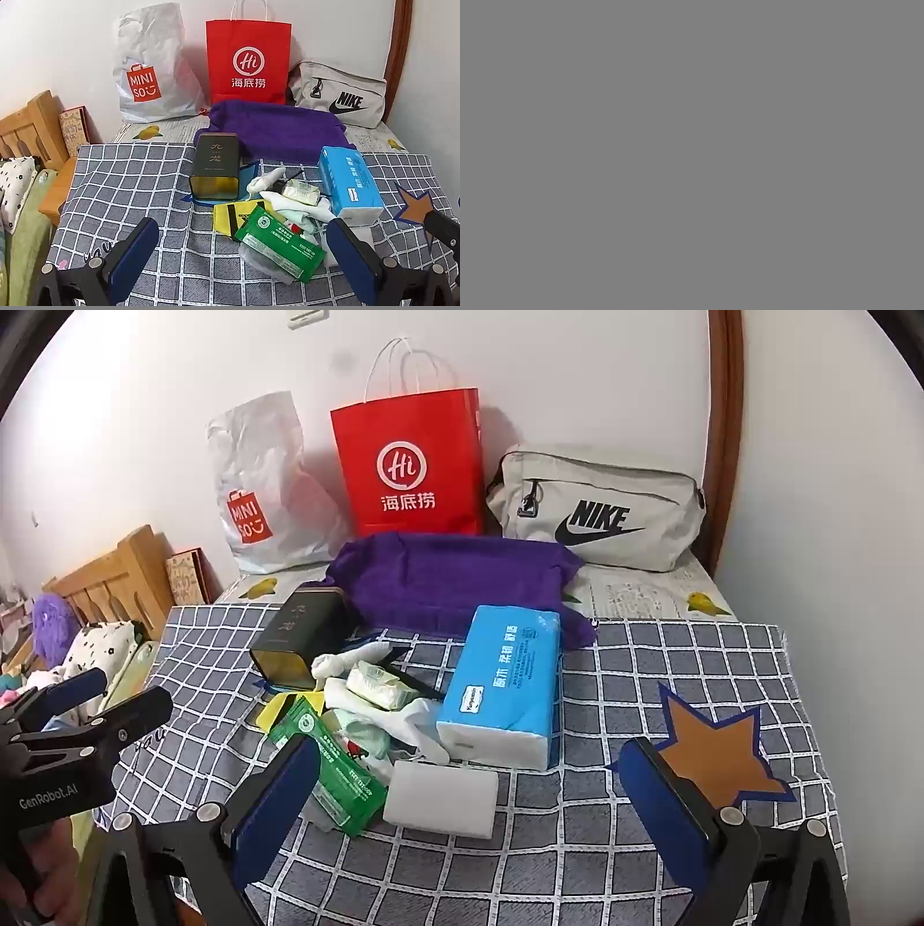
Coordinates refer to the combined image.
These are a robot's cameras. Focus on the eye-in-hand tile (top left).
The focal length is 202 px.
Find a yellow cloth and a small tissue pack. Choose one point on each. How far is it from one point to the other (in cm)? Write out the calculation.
Yellow cloth: at (226, 216), depth ≈ 29.0 cm
Small tissue pack: at (300, 192), depth ≈ 28.6 cm
Difference in the image plane ≈ 11.4 cm
Depth difference = 29.0 − 28.6 = 0.4 cm
Straight-line distance = √(difference in the image plane² + depth difference²) = √(11.4² + 0.4²) = 11.4 cm
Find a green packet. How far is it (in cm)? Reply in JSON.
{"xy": [275, 245], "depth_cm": 25.5}
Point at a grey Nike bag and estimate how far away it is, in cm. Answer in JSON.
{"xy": [341, 95], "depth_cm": 52.9}
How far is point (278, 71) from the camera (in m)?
0.519
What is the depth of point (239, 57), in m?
0.492
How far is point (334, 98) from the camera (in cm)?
53.4
